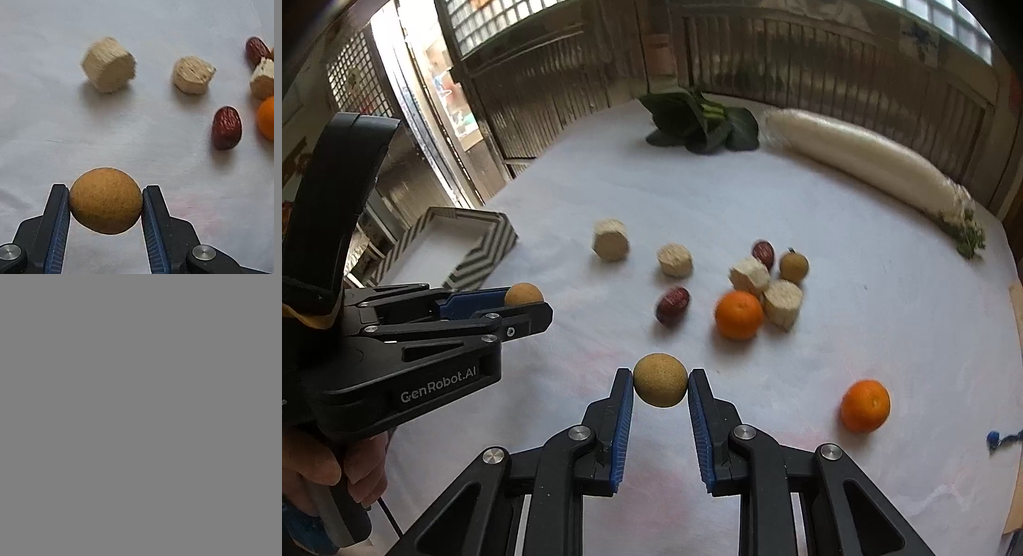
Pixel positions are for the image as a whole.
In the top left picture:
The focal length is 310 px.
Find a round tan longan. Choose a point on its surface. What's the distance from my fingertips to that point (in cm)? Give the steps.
Where the fingertips would meet: at (104, 202), depth ≈ 13.1 cm
Round tan longan: at (106, 207), depth ≈ 10.9 cm
Ahead = object depth − fingertip depth = 10.9 − 13.1 = -2.2 cm
Right of the fingertips ≈ 0.1 cm
Down from the fingertips ≈ -0.4 cm
Total distance = √(ahead² + right² + down²) = √((-2.2)² + 0.1² + (-0.4)²) = 2.2 cm
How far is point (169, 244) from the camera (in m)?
0.09
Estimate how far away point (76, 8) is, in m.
0.23
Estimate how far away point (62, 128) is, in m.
0.18
